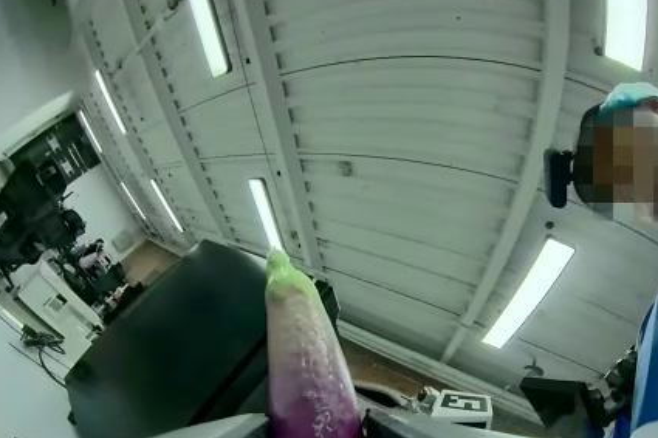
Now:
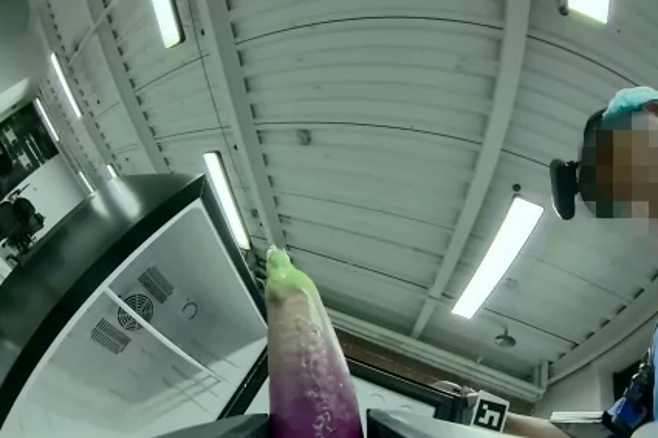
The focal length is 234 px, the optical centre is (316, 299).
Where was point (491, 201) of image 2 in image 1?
[526, 237]
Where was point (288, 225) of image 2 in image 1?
[326, 248]
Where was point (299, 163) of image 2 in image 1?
[340, 192]
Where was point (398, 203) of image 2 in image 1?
[435, 234]
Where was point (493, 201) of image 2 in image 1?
[527, 237]
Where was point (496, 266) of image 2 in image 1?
[527, 301]
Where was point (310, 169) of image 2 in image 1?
[350, 198]
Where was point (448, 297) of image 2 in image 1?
[480, 326]
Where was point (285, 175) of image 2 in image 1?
[326, 202]
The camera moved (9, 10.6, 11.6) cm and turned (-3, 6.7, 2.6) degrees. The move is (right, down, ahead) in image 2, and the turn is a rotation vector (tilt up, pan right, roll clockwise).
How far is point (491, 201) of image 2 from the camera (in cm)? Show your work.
In image 1: (526, 237)
Lens distortion: too large to triangulate
Estimated depth ≈ 142.0 cm
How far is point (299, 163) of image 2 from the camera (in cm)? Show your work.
In image 1: (340, 192)
Lens distortion: too large to triangulate
Estimated depth ≈ 200.3 cm
